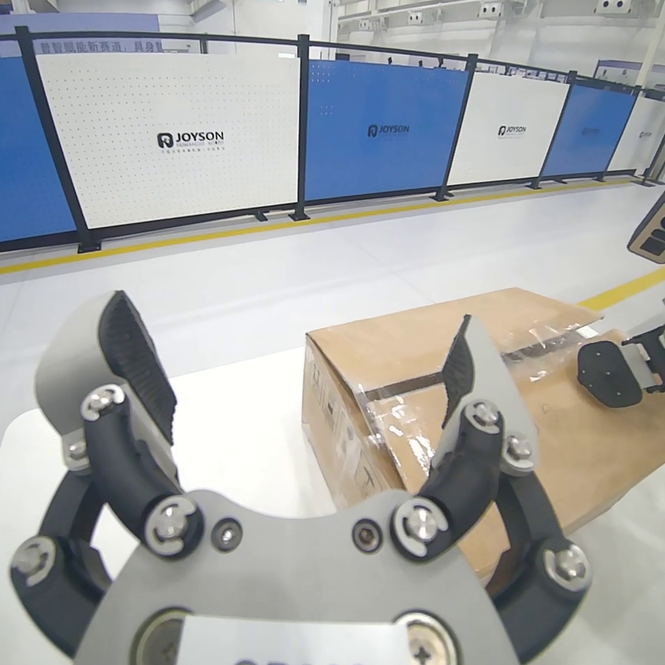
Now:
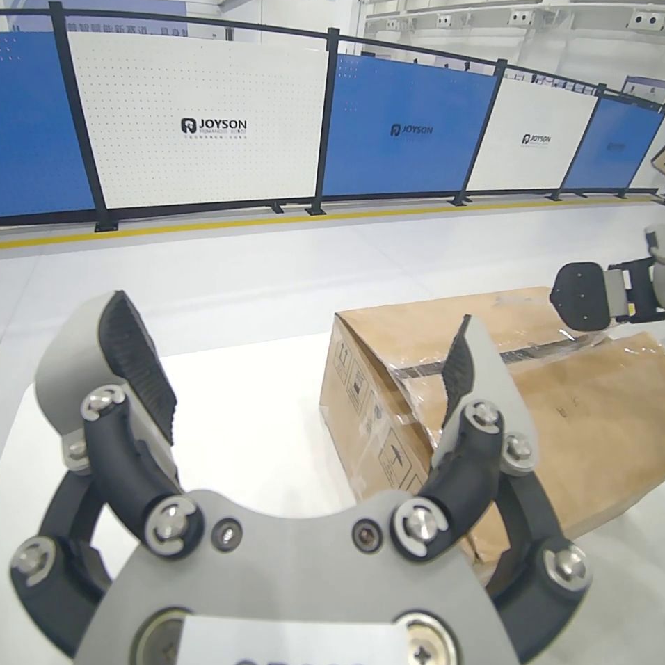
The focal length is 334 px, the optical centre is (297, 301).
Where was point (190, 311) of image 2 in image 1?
[179, 327]
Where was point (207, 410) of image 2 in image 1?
[190, 436]
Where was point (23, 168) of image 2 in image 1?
[0, 194]
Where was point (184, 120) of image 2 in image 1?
[160, 135]
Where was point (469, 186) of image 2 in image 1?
[450, 180]
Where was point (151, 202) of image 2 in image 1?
[134, 219]
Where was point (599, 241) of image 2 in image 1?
[582, 226]
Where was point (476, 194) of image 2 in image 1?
[457, 188]
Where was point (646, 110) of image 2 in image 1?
[619, 93]
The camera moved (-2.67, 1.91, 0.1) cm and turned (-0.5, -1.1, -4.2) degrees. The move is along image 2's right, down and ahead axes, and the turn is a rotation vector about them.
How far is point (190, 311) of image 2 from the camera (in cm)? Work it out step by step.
Same point in image 1: (179, 327)
Lens distortion: small
Corrected for the turn = (179, 327) rotated by (0.5, 1.1, 4.2) degrees = (185, 315)
Shift in x = 185 - 190 = -5 px, too small to triangulate
Depth by eye: about 156.0 cm
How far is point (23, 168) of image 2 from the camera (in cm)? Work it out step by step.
Same point in image 1: (0, 194)
Lens distortion: too large to triangulate
Depth by eye: about 181.4 cm
